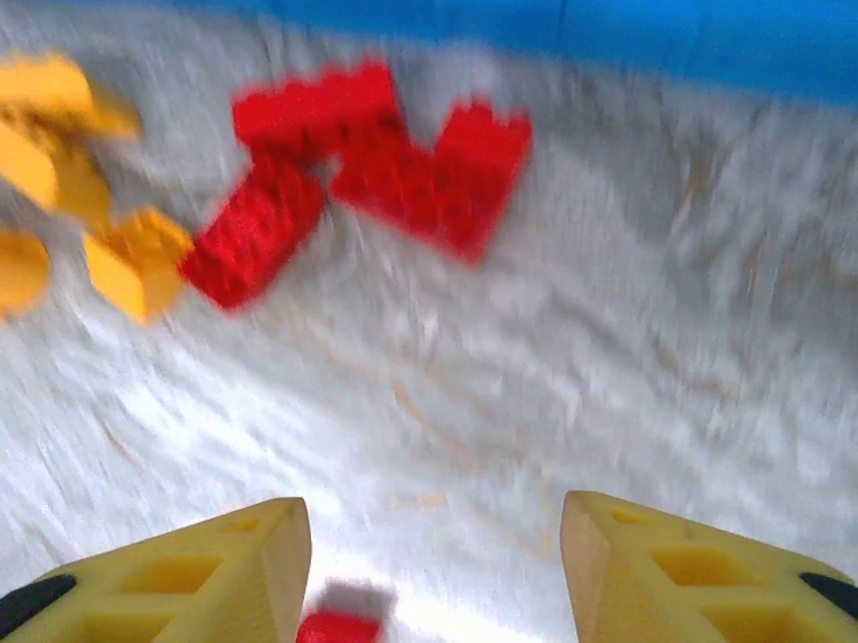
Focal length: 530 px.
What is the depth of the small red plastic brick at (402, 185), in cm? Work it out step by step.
Actual size ≈ 6.5 cm
Edges: (343, 160), (496, 225)
Size in pixels = √((496 − 343)² + (225 − 160)²) = 166 px
Depth = focal length × actual size / size in pixels = 530 × 6.5 / 166 = 20.8 cm
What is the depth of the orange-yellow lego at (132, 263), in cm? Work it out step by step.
Actual size ≈ 4.2 cm
Edges: (105, 298), (167, 219)
Size in pixels = √((167 − 105)² + (298 − 219)²) = 100 px
Depth = focal length × actual size / size in pixels = 530 × 4.2 / 100 = 22.3 cm
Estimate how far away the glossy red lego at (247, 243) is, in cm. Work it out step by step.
Actual size ≈ 6.2 cm
Edges: (208, 296), (301, 173)
Size in pixels = √((301 − 208)² + (296 − 173)²) = 154 px
Depth = focal length × actual size / size in pixels = 530 × 6.2 / 154 = 21.3 cm
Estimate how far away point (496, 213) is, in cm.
19.3
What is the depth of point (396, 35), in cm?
21.0
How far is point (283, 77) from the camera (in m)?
0.234
